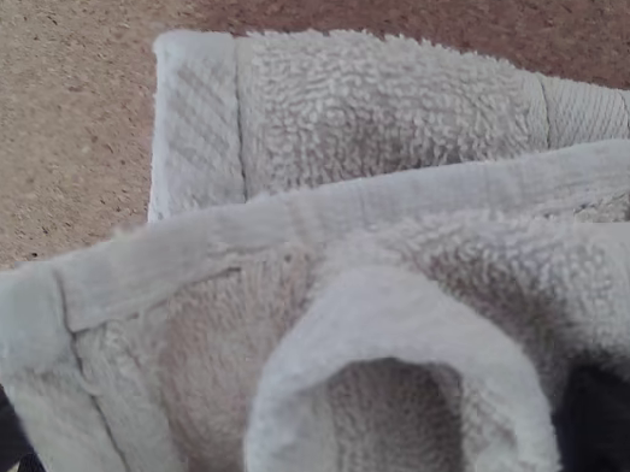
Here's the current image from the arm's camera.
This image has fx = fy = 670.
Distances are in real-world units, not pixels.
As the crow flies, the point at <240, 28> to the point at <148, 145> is 3.0 cm.
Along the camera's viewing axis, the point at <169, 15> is 12.0 cm out.
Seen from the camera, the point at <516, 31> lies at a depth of 12.0 cm.
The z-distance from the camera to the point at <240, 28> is 12.1 cm.
